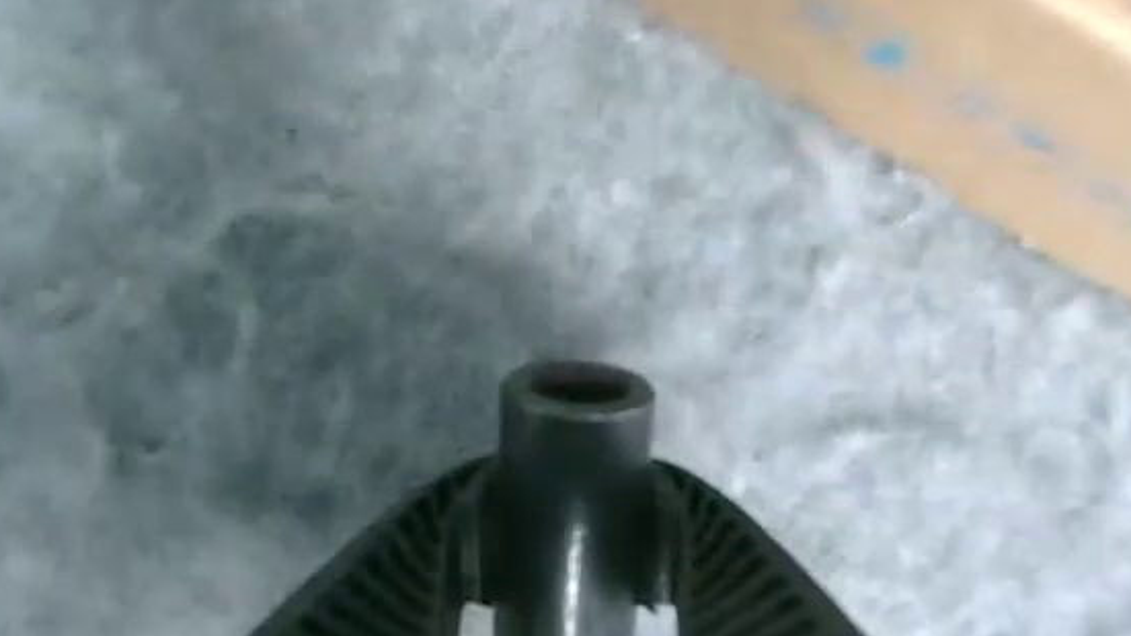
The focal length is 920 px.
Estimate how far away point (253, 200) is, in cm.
13.2
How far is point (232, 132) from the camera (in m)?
0.133
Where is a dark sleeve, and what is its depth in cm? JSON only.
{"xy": [579, 435], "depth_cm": 10.4}
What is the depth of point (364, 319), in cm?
13.3
